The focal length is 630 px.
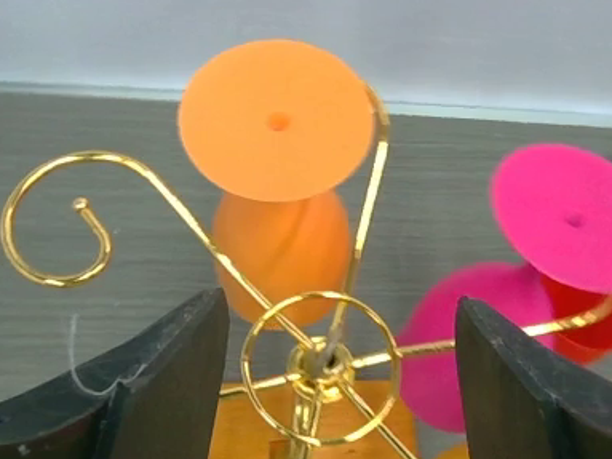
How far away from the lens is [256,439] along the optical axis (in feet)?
1.633

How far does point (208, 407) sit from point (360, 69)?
22.53 inches

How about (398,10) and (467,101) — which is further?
(467,101)

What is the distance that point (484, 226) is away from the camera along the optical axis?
62.4 centimetres

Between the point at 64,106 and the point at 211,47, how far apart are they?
0.163 metres

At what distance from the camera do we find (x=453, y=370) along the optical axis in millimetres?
326

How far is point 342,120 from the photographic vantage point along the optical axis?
24.4 centimetres

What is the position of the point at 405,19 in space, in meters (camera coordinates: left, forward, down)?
(-0.096, 0.600, -0.202)

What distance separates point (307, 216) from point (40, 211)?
386 mm

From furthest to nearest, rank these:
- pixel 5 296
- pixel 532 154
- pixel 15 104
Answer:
pixel 15 104 → pixel 5 296 → pixel 532 154

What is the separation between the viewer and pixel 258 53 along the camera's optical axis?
0.257 m

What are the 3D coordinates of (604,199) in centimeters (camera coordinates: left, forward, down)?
(-12.5, 25.4, -1.3)

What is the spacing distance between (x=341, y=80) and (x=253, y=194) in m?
0.062

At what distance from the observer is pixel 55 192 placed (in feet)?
2.002

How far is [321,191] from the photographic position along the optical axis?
0.754 feet

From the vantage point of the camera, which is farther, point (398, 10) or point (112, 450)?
point (398, 10)

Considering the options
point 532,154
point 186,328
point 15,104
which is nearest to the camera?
point 186,328

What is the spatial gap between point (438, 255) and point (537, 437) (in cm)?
53.0

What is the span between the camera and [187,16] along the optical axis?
1.980ft

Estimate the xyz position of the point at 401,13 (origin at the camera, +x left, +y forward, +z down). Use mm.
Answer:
(-92, 595, -206)

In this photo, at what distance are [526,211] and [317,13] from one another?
0.411 m

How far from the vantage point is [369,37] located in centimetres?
62.2

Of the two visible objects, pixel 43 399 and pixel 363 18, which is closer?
pixel 43 399
